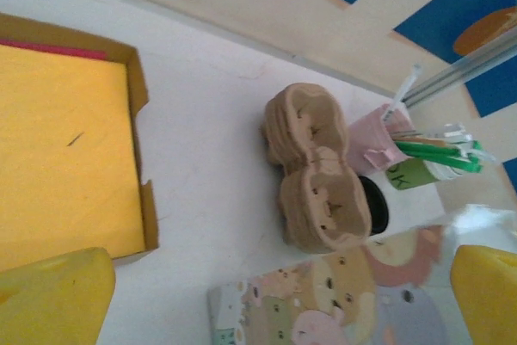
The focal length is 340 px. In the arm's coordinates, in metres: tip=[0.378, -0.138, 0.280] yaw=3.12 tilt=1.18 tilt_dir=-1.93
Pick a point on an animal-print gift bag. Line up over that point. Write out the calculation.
Animal-print gift bag: at (361, 298)
Spot straight below the gripper: (72, 335)
Gap right in the picture ~ 0.112 m
Gap up in the picture ~ 0.011 m
Picture right, in the arm's axes = (cos(yaw), sin(yaw)) = (cos(3.12), sin(3.12)) = (-1.000, 0.022)
Picture up, in the arm's axes = (-sin(yaw), cos(yaw)) = (-0.022, -1.000)
Move = gap right * picture right + gap up * picture up = 0.112 * (-1.000, 0.022) + 0.011 * (-0.022, -1.000) = (-0.112, -0.009) m
Goal = tip + move = (0.378, -0.138) + (-0.112, -0.009) = (0.266, -0.147) m
Distance to move = sqrt((-0.112)**2 + (-0.009)**2) = 0.112 m
Lined up already (within 0.02 m)? 0.112 >= 0.02, so no
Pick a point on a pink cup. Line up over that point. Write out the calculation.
Pink cup: at (377, 134)
Spot straight below the gripper: (72, 335)
Gap right in the picture ~ 0.302 m
Gap up in the picture ~ 0.262 m
Picture right, in the arm's axes = (cos(yaw), sin(yaw)) = (cos(3.12), sin(3.12)) = (-1.000, 0.022)
Picture up, in the arm's axes = (-sin(yaw), cos(yaw)) = (-0.022, -1.000)
Move = gap right * picture right + gap up * picture up = 0.302 * (-1.000, 0.022) + 0.262 * (-0.022, -1.000) = (-0.308, -0.255) m
Goal = tip + move = (0.378, -0.138) + (-0.308, -0.255) = (0.070, -0.393) m
Distance to move = sqrt((-0.308)**2 + (-0.255)**2) = 0.400 m
Lined up already (within 0.02 m)? 0.400 >= 0.02, so no
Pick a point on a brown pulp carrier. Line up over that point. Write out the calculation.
Brown pulp carrier: at (314, 168)
Spot straight below the gripper: (72, 335)
Gap right in the picture ~ 0.199 m
Gap up in the picture ~ 0.183 m
Picture right, in the arm's axes = (cos(yaw), sin(yaw)) = (cos(3.12), sin(3.12)) = (-1.000, 0.022)
Picture up, in the arm's axes = (-sin(yaw), cos(yaw)) = (-0.022, -1.000)
Move = gap right * picture right + gap up * picture up = 0.199 * (-1.000, 0.022) + 0.183 * (-0.022, -1.000) = (-0.203, -0.179) m
Goal = tip + move = (0.378, -0.138) + (-0.203, -0.179) = (0.175, -0.317) m
Distance to move = sqrt((-0.203)**2 + (-0.179)**2) = 0.271 m
Lined up already (within 0.02 m)? 0.271 >= 0.02, so no
